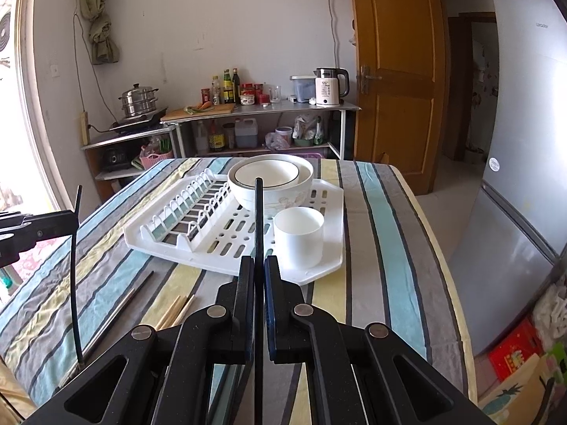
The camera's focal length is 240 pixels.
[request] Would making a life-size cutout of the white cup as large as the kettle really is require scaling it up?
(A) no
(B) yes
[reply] B
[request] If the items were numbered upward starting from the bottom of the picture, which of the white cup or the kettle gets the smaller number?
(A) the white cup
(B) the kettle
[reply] A
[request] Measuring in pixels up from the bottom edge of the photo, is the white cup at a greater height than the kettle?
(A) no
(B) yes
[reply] A
